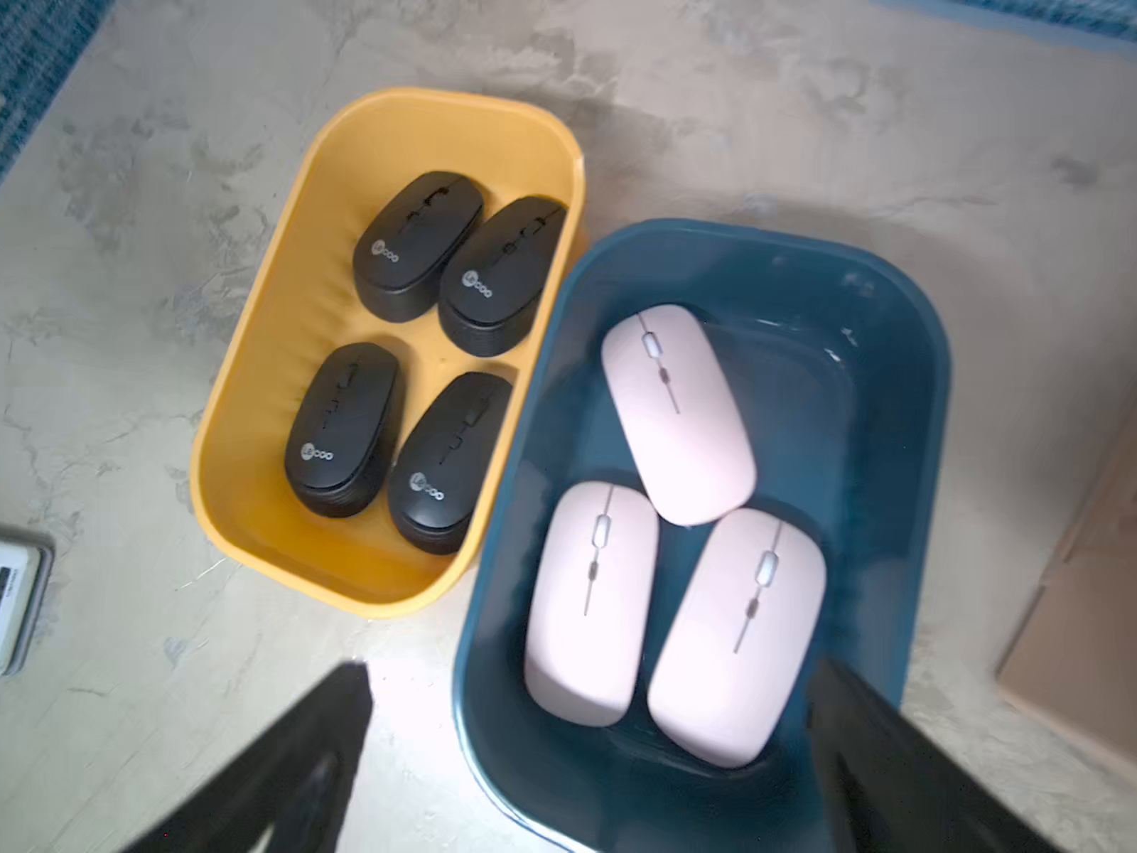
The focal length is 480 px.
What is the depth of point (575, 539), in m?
0.241
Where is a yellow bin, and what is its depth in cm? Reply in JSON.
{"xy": [399, 134], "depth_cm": 27.9}
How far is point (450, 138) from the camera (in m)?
0.279
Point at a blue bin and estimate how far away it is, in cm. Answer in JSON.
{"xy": [825, 330], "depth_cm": 24.8}
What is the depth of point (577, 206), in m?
0.233
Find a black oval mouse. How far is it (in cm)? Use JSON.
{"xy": [446, 451], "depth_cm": 25.3}
